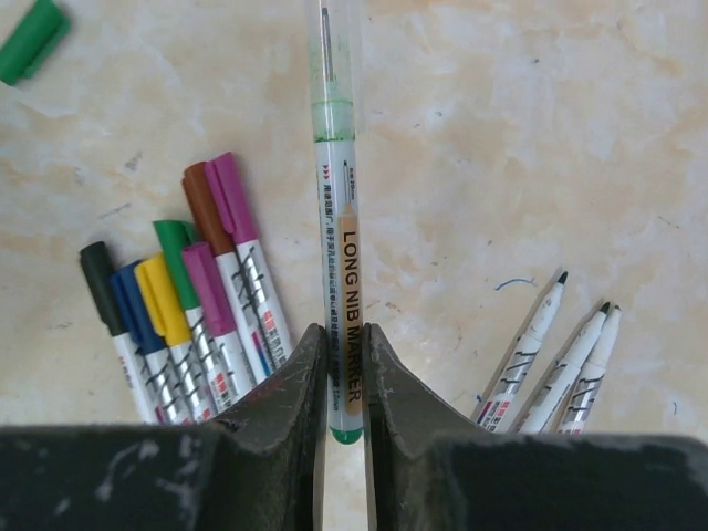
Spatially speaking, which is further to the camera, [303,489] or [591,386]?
[591,386]

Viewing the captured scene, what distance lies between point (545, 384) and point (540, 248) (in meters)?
0.07

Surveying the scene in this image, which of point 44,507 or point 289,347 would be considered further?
point 289,347

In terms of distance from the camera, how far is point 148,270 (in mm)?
210

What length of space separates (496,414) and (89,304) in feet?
0.64

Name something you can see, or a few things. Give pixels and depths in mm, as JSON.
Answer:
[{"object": "long white pen", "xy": [340, 221], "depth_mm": 134}]

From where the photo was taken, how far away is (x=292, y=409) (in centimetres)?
8.2

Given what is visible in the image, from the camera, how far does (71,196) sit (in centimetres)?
21.7

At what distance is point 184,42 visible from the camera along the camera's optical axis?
8.60 inches

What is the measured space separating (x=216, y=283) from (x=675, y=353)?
0.749 feet

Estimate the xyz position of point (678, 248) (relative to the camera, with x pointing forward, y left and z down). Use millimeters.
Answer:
(237, -164, -9)

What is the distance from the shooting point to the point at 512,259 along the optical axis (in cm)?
23.1

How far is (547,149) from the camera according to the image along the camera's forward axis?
0.758ft

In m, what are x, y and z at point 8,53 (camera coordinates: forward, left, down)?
(0.205, 0.148, -0.091)

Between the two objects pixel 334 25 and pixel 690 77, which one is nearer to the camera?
pixel 334 25

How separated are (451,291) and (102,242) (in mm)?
161

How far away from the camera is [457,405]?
23.2cm

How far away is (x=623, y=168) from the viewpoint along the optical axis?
0.23m
